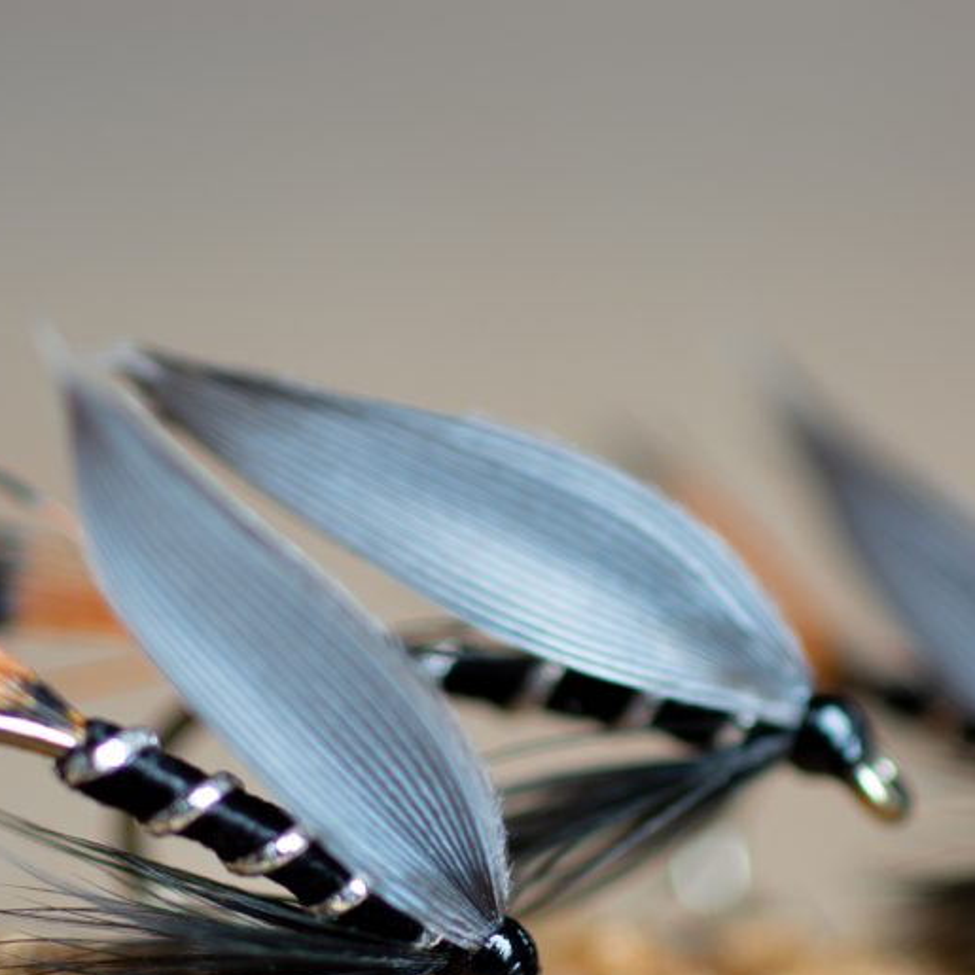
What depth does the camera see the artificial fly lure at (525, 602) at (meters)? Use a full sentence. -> Seen from the camera, the artificial fly lure at (525, 602) lies at a depth of 0.047 meters.
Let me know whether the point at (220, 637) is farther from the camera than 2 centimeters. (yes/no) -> yes
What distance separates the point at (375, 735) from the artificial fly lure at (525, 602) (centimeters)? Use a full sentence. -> The direct distance between the point at (375, 735) and the artificial fly lure at (525, 602) works out to 0.5 centimeters.
